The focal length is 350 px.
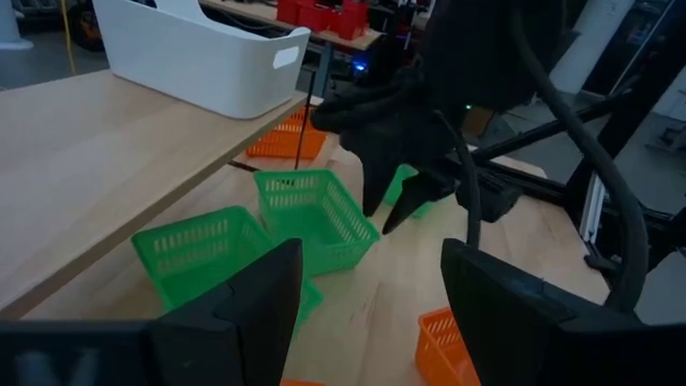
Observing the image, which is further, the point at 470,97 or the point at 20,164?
the point at 20,164

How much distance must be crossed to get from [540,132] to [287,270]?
2.318 feet

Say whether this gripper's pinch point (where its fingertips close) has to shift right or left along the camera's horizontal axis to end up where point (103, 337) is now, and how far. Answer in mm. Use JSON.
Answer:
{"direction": "left", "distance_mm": 34}

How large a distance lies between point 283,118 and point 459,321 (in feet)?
1.17

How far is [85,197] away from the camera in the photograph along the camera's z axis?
0.707 ft

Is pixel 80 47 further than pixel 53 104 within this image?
Yes

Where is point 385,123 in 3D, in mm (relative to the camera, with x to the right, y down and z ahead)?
(27, -50, 238)

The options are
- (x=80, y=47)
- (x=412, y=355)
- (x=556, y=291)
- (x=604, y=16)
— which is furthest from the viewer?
(x=604, y=16)

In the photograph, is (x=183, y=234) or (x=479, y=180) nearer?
(x=479, y=180)

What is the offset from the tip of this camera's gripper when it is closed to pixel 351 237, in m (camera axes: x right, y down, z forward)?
(-0.003, 0.034, 0.341)

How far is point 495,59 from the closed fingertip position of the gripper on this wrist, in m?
0.13

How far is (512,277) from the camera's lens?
77 millimetres

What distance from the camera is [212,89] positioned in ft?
1.12

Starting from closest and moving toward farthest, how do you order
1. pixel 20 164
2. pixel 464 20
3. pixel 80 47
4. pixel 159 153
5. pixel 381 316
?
pixel 464 20 < pixel 20 164 < pixel 159 153 < pixel 381 316 < pixel 80 47

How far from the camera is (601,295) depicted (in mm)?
505

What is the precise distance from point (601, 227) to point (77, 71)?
3617 mm

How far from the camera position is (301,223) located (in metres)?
0.48

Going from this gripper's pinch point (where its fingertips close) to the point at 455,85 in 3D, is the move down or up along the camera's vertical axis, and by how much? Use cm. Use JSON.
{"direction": "up", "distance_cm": 7.9}

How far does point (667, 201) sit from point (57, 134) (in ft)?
14.08

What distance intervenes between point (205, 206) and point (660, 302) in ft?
8.75

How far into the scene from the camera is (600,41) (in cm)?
450.6

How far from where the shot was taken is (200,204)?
46.6cm

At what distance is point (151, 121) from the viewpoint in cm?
31.4

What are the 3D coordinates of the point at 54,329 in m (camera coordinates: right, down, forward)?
(-0.029, 0.013, 0.035)

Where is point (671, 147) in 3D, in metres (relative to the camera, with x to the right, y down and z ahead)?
(4.220, -0.632, 4.439)

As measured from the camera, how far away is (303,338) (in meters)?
0.34

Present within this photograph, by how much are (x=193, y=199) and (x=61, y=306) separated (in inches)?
7.67
